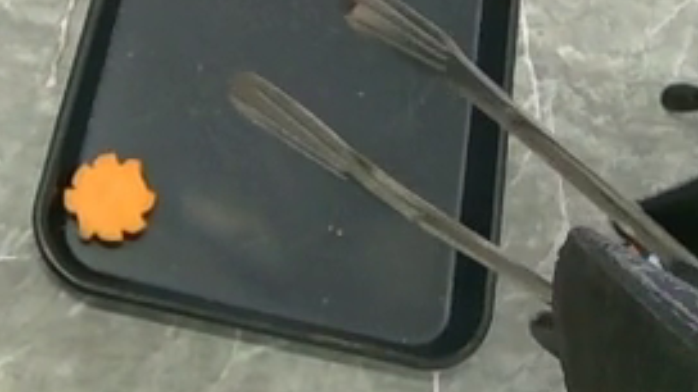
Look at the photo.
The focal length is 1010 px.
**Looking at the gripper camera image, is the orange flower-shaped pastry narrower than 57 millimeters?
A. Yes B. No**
A. Yes

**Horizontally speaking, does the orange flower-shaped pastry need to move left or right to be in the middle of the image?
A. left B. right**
B. right

